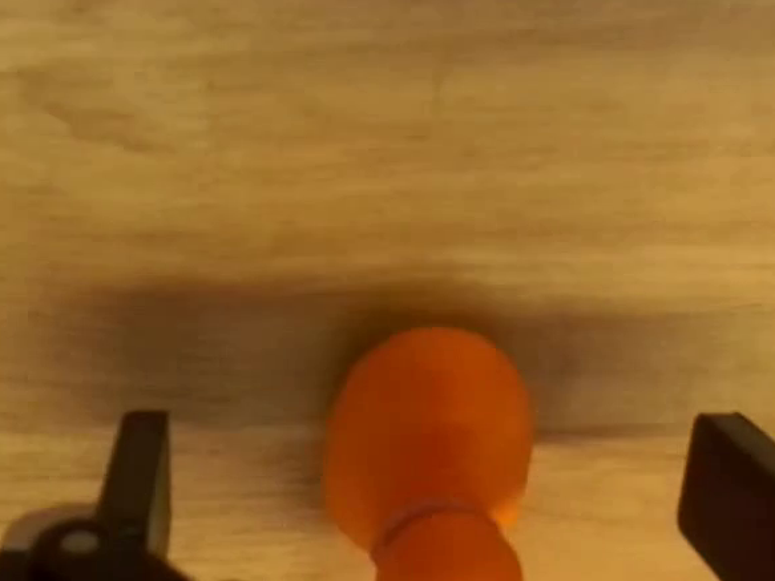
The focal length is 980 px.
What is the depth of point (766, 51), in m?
0.15
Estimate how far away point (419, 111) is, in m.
0.15
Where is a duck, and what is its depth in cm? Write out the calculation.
Position in the image: (432, 430)
Edge pixels: (323, 493), (524, 493)
Size in the image = 524 - 323 = 201 px
Real size ~ 3.3 cm
Distance from the camera = focal length * real size / size in the image = 980 * 3.3 / 201 = 16.1 cm
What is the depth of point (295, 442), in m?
0.19
